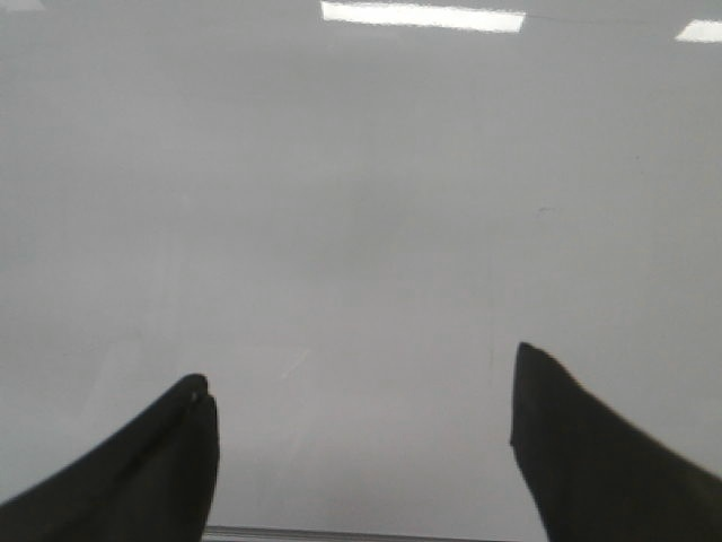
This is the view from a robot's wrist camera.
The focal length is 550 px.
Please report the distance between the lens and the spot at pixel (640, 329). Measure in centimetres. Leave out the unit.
33.2
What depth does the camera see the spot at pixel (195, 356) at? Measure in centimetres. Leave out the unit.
34.9
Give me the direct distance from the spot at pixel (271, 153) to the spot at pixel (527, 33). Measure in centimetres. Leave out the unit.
14.7
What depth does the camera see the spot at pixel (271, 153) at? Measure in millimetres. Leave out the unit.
307
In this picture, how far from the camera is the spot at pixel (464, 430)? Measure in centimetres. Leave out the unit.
35.7
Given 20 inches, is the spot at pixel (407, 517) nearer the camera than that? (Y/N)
Y
